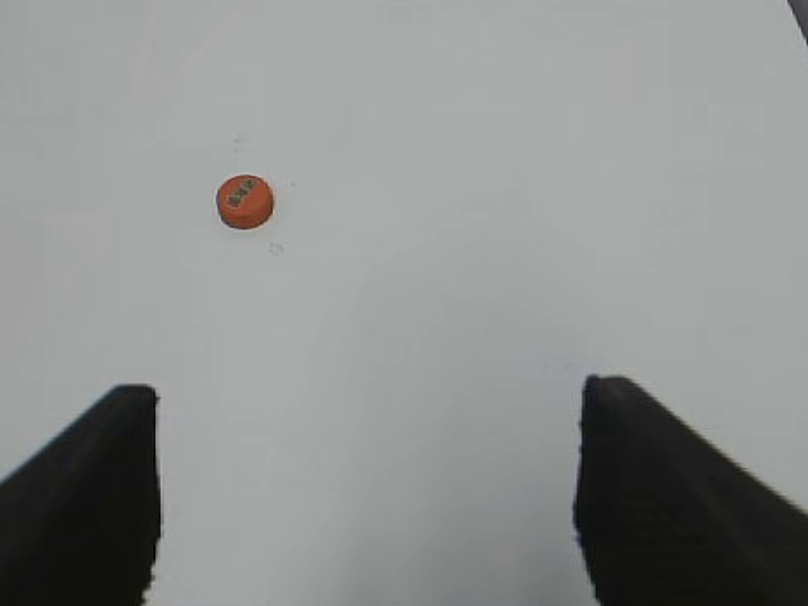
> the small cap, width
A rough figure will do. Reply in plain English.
Maybe 3 cm.
